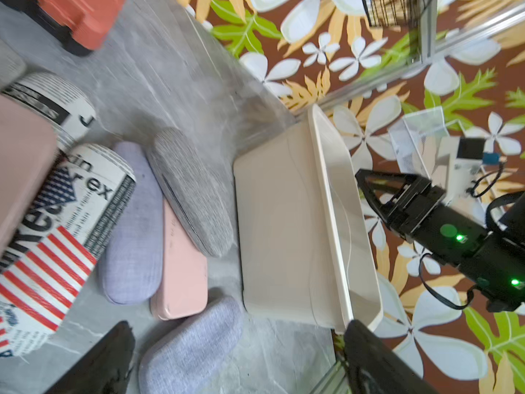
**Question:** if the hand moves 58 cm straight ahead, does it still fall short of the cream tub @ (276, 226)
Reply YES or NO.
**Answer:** NO

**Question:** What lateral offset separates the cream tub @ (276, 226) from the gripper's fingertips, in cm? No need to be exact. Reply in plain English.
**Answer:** To line the gripper up with the cream tub @ (276, 226), it needs to move 6 cm right.

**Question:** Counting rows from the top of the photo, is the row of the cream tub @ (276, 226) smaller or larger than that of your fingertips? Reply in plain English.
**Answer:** The row number is smaller for the cream tub @ (276, 226).

